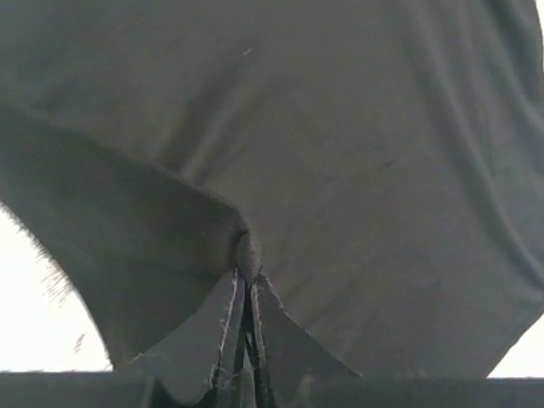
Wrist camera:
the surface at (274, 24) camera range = 29.1 centimeters
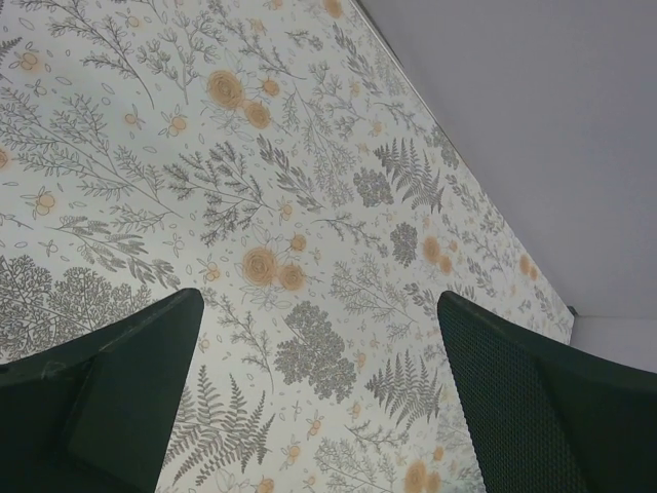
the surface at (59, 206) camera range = 30.8 centimeters
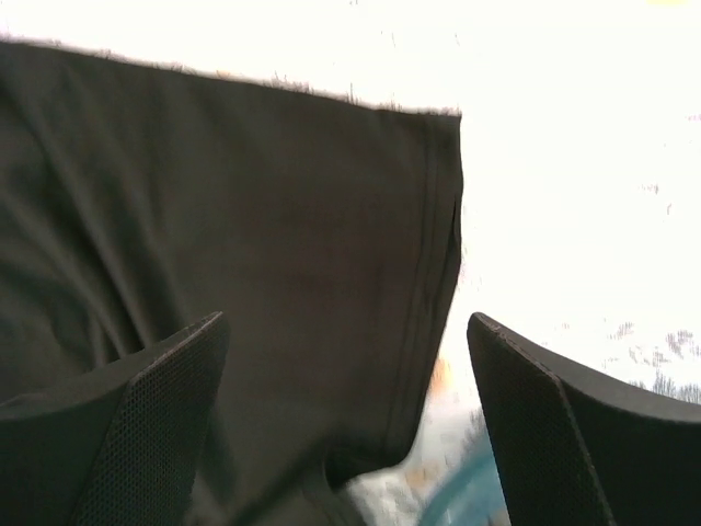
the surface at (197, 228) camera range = 24.7 centimeters
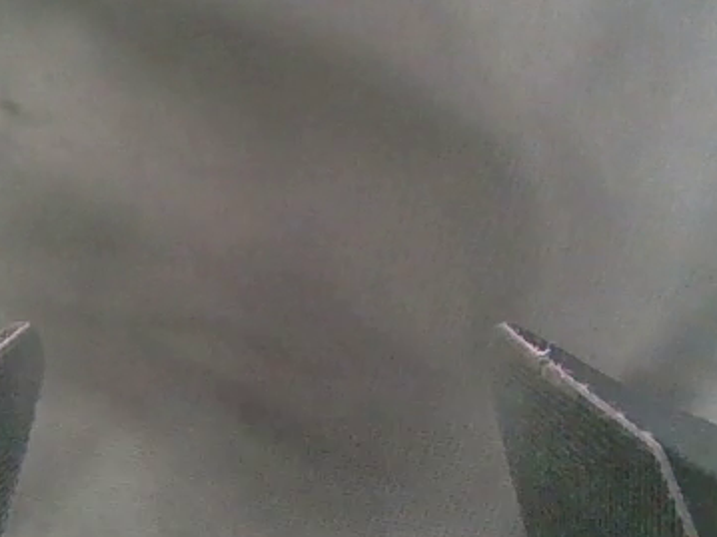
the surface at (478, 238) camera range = 16.7 centimeters
